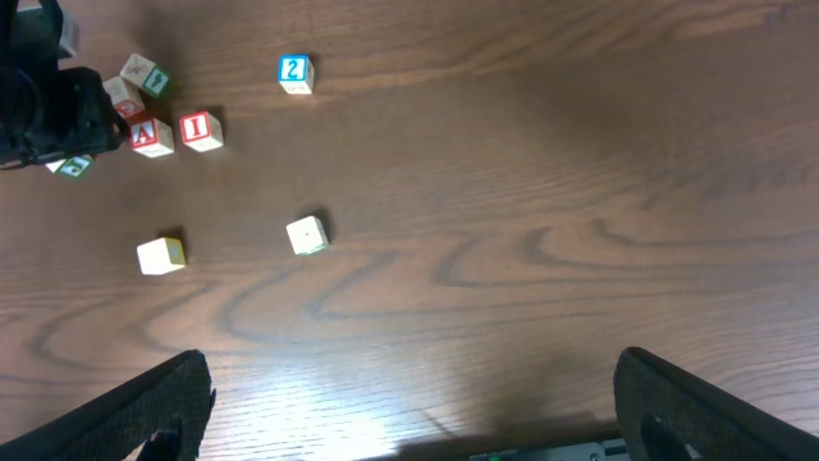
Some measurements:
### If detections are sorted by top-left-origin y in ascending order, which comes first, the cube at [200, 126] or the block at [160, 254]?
the cube

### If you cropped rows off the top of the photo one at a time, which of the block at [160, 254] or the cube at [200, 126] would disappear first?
the cube

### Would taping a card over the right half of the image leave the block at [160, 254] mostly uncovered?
yes

